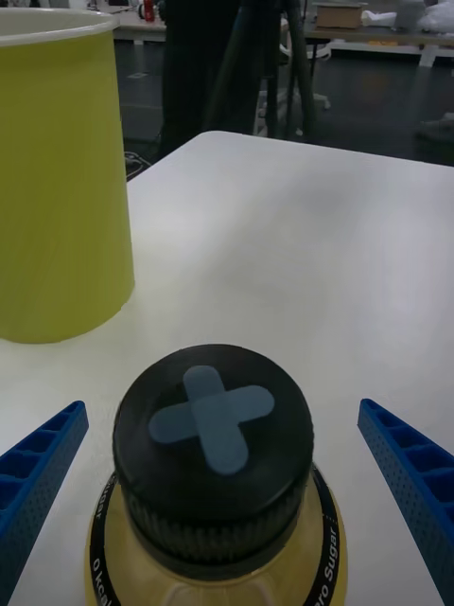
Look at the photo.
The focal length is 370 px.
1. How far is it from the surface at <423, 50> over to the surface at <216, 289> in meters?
approximately 6.12 m
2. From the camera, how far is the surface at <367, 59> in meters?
approximately 5.59 m
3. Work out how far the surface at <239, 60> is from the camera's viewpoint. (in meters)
approximately 1.29 m
